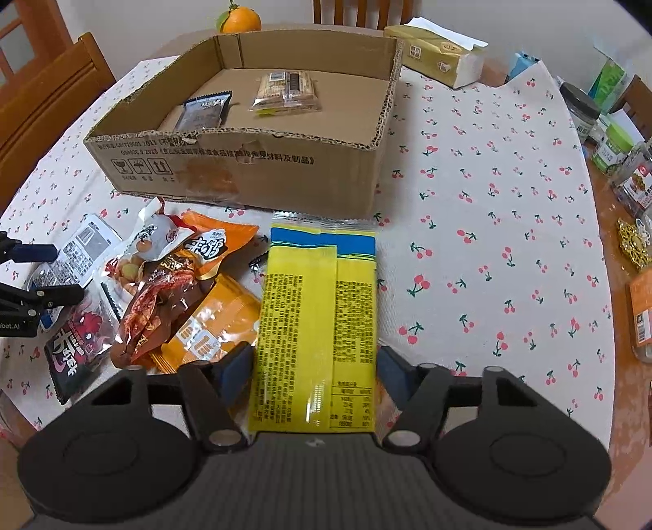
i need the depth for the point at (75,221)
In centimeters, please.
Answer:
Approximately 24.7 centimeters.
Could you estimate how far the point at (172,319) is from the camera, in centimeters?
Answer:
Approximately 17.3 centimeters.
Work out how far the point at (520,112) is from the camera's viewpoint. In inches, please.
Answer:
Approximately 12.2 inches.
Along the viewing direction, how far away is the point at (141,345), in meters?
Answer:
Approximately 0.167 meters.
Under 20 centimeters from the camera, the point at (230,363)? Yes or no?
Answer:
Yes.
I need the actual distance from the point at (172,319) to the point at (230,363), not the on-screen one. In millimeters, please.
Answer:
Approximately 86 millimeters.
